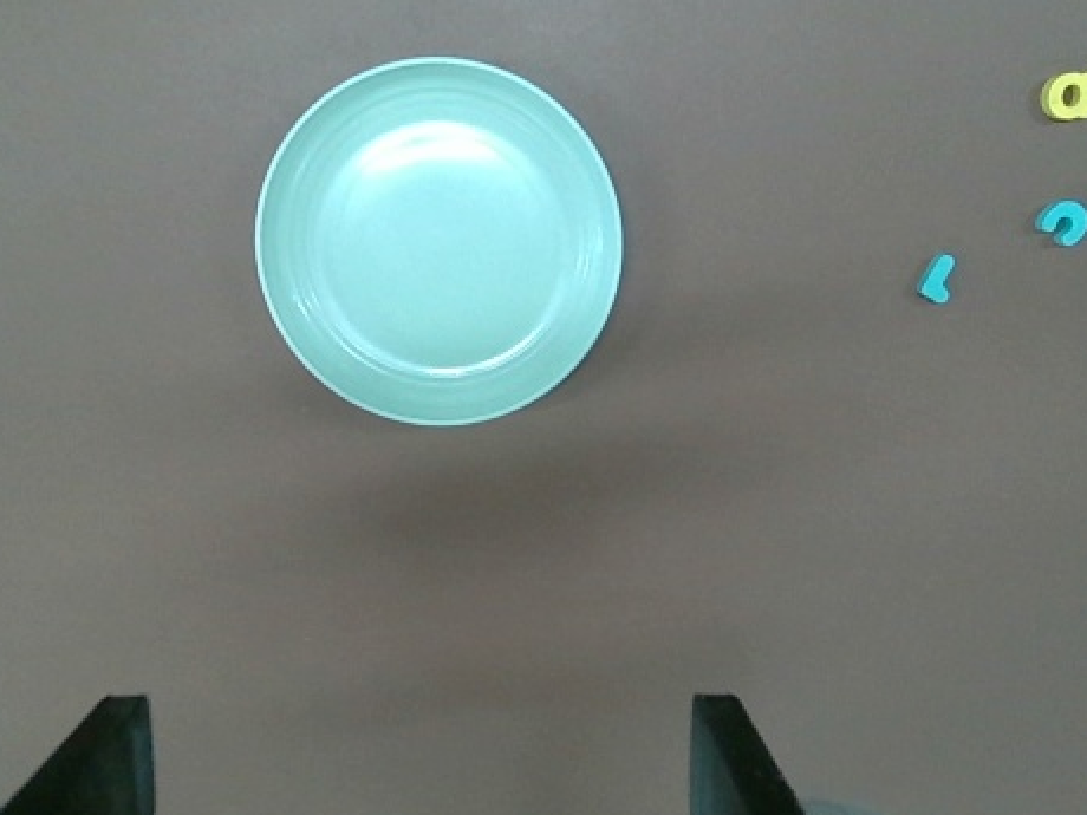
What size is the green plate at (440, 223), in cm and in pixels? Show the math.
Real size ≈ 19.6 cm
Opposite edges: (308, 111), (567, 370)
Size in pixels = √((567 - 308)² + (370 - 111)²) = 366 px
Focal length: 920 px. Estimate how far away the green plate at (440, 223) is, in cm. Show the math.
Depth = focal length · real size / size in pixels = 920 · 19.6 / 366 = 49.3 cm
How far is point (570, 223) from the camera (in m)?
0.500
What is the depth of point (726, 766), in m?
0.126
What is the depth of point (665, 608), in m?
0.560
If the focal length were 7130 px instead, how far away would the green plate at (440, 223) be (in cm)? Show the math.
Depth = focal length · real size / size in pixels = 7130 · 19.6 / 366 = 381.8 cm
